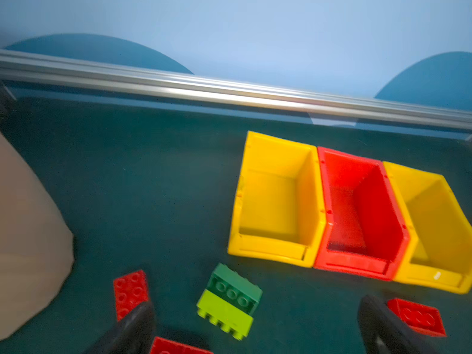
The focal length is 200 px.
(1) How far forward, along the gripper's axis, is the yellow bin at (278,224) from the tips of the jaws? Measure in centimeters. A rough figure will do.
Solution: 21
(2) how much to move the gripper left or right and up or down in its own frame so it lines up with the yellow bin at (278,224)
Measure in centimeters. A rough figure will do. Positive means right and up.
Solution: 4, -12
